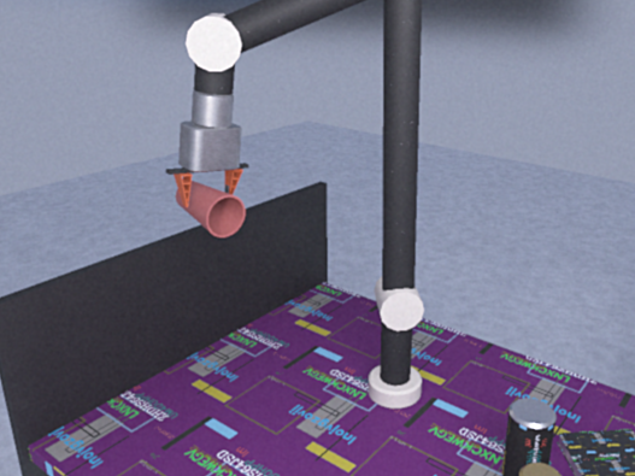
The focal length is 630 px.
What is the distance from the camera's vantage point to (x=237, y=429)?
3.496ft

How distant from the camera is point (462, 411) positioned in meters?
1.09

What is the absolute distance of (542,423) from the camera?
2.844 feet

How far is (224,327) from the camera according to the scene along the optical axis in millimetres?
1322

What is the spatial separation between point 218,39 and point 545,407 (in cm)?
69.0

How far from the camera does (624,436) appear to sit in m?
0.98

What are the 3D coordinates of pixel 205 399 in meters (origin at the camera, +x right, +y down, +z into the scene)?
(-0.194, 0.281, 1.142)

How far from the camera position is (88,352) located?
3.573ft

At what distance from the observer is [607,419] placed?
41.41 inches

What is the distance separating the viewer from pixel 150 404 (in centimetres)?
113.5

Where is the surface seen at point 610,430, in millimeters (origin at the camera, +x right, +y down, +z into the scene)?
(474, 312, 999)

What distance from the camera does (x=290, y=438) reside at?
1.04 m

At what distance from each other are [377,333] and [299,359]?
0.18 m

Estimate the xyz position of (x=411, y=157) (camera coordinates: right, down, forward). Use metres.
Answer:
(0.142, -0.122, 0.946)
